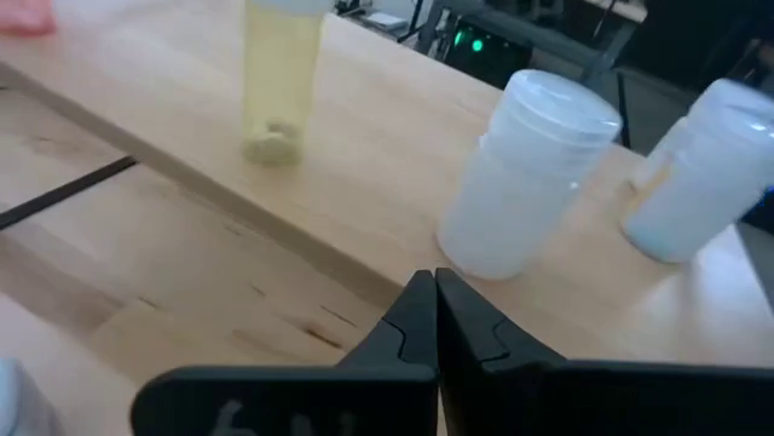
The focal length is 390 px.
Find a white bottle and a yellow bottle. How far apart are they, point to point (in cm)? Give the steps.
White bottle: pixel (554, 125), depth ≈ 11.2 cm
Yellow bottle: pixel (283, 22), depth ≈ 11.8 cm
Offset in the image plane ≈ 8.6 cm
Depth offset = 11.8 - 11.2 = 0.6 cm
Straight-line distance = √(offset in the image plane² + depth offset²) = √(8.6² + 0.6²) = 8.6 cm
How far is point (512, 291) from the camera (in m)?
0.149
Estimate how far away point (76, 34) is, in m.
0.192
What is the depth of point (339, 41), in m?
0.271
